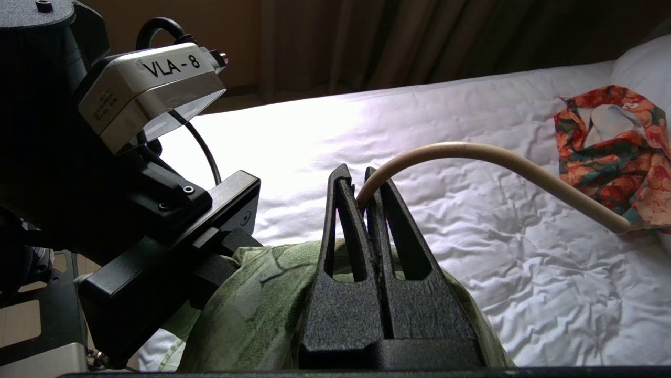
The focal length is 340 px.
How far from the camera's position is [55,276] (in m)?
0.503

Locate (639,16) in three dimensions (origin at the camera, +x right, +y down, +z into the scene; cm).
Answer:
(135.2, -77.5, 149.4)

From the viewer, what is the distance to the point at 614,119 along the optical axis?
84.1 centimetres

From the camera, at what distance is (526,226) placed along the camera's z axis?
0.720 m

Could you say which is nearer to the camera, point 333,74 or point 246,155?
point 246,155

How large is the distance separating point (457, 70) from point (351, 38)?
56.5 cm

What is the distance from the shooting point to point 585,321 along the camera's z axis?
2.023 ft

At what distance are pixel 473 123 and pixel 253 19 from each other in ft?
2.974

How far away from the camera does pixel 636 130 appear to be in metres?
0.741

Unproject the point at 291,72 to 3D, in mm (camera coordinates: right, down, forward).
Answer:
(-201, -521, 1495)

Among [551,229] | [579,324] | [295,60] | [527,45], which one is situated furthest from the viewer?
[527,45]

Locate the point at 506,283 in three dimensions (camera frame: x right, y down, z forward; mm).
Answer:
(321, 175, 636)

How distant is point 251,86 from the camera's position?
1536 mm

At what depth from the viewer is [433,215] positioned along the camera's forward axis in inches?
27.33

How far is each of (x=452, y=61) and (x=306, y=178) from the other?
47.33 inches

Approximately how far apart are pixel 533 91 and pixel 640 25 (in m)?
1.045

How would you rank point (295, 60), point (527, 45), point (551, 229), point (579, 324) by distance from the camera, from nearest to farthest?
point (579, 324), point (551, 229), point (295, 60), point (527, 45)

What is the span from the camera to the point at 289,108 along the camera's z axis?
0.796 metres

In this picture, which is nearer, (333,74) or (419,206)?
(419,206)

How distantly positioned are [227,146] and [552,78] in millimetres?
980

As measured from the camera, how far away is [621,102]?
87.7 centimetres

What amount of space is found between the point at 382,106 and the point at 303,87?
2.730ft

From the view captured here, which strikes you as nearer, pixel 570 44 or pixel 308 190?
pixel 308 190
